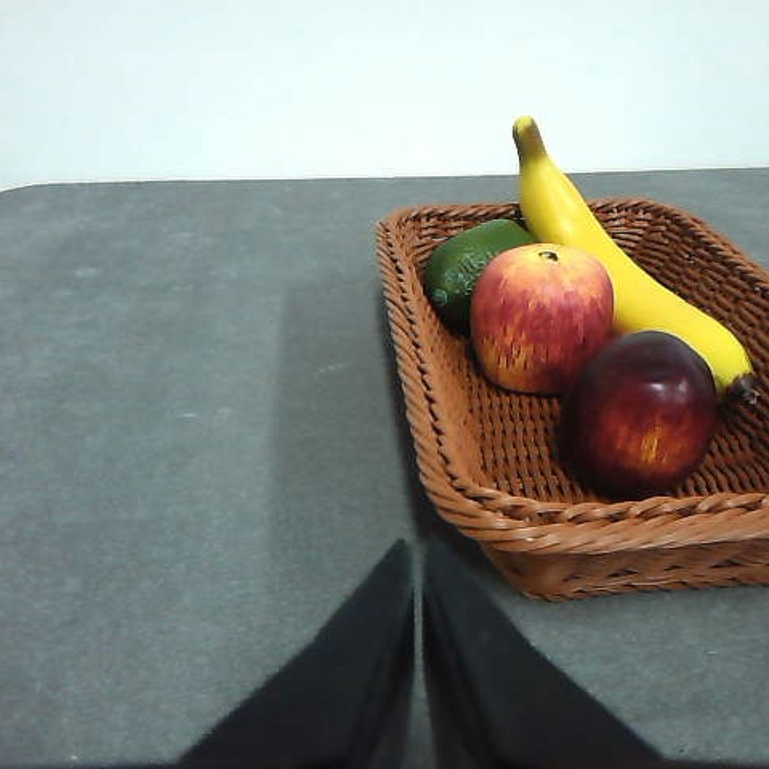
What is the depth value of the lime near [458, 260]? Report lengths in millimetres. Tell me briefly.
399 mm.

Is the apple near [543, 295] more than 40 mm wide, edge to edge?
Yes

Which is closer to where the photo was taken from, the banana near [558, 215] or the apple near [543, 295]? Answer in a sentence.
The closer one is the apple.

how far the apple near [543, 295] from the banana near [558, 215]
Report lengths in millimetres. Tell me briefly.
Straight line: 101 mm.

